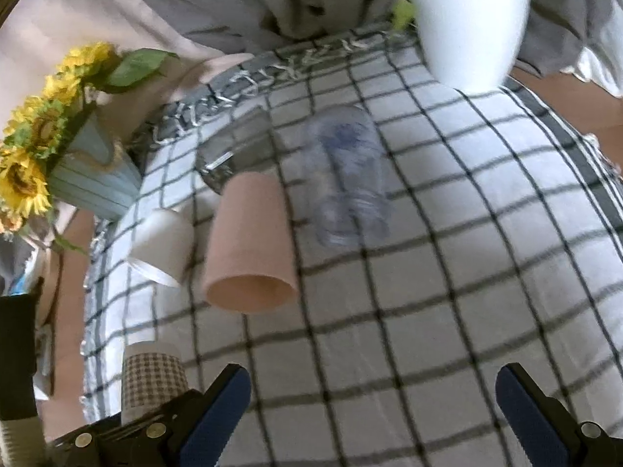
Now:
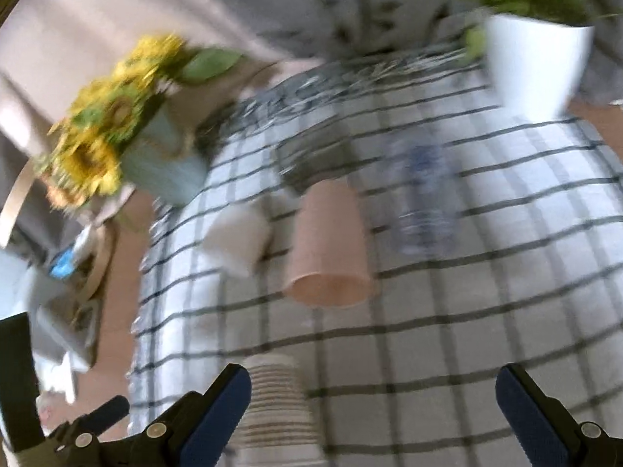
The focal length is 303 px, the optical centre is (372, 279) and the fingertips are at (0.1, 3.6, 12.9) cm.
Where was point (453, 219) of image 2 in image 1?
[384, 201]
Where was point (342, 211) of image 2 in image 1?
[260, 205]
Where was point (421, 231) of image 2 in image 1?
[347, 218]
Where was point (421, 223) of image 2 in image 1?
[347, 209]
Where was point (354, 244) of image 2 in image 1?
[275, 239]
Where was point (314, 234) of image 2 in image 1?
[229, 233]
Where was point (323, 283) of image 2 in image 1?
[242, 286]
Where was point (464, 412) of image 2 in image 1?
[412, 417]
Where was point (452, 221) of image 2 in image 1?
[383, 204]
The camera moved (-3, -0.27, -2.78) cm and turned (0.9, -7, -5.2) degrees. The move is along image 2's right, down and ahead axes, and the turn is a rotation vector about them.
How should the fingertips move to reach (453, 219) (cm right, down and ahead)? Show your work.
In image 1: (384, 201)
Lens distortion: too large to triangulate
Depth ≈ 24.1 cm
Right of the camera ≈ 6.7 cm
Down from the camera ≈ -5.0 cm
From the fingertips = (right, down, depth) − fingertips = (6.7, -5.0, 24.1) − (0.1, 3.6, 12.9) = (6.6, -8.6, 11.2) cm
Between the fingers? no
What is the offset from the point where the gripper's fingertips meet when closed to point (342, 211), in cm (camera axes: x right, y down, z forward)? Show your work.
In image 1: (260, 205)
Lens distortion: too large to triangulate
Depth ≈ 25.7 cm
Right of the camera = (x − centre x) × depth / focal length = (342 − 372) × 25.7 / 303 = -2.5 cm
Down from the camera = (y − centre y) × depth / focal length = (211 − 279) × 25.7 / 303 = -5.8 cm
From the fingertips = (right, down, depth) − fingertips = (-2.5, -5.8, 25.7) − (0.1, 3.6, 12.9) = (-2.6, -9.4, 12.8) cm
Between the fingers? no
